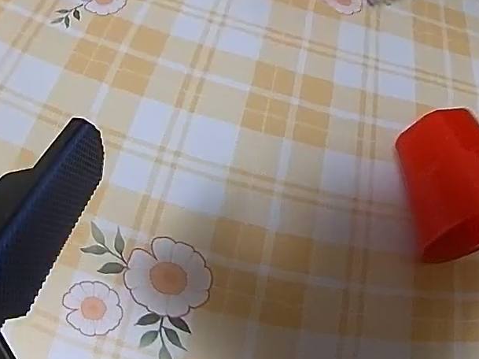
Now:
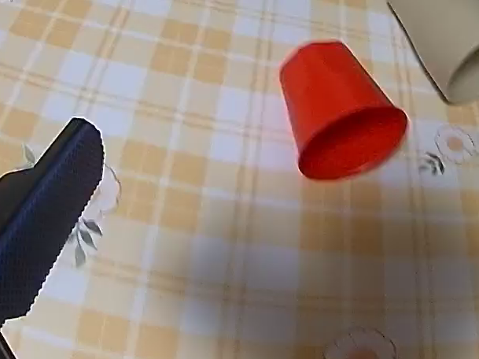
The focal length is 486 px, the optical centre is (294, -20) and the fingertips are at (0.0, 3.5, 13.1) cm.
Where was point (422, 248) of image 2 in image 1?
out of view
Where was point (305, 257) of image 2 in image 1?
[416, 349]
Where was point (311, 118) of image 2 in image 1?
[444, 207]
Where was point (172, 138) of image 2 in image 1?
[271, 216]
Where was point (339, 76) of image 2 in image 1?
[472, 155]
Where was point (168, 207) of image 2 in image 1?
[269, 300]
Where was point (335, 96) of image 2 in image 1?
[471, 181]
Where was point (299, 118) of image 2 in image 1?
[426, 203]
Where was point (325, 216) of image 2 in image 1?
[436, 302]
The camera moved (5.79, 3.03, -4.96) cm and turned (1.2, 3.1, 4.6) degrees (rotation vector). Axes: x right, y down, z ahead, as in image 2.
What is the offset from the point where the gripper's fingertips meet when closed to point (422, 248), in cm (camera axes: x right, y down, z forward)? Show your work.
Match in image 1: out of view, so can't triangulate
Estimated depth ≈ 24.6 cm
Right of the camera ≈ 7.5 cm
Down from the camera ≈ 15.7 cm
From the fingertips = (right, down, depth) − fingertips = (7.5, 15.7, 24.6) − (0.0, 3.5, 13.1) = (7.5, 12.2, 11.5) cm
Would the fingertips close on that exact spot? no
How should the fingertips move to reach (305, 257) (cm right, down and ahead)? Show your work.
Match in image 1: (416, 349)
Lens distortion: too large to triangulate
Estimated depth ≈ 22.9 cm
Right of the camera ≈ 0.6 cm
Down from the camera ≈ 14.8 cm
From the fingertips = (right, down, depth) − fingertips = (0.6, 14.8, 22.9) − (0.0, 3.5, 13.1) = (0.6, 11.3, 9.8) cm
Would the fingertips close on that exact spot? no
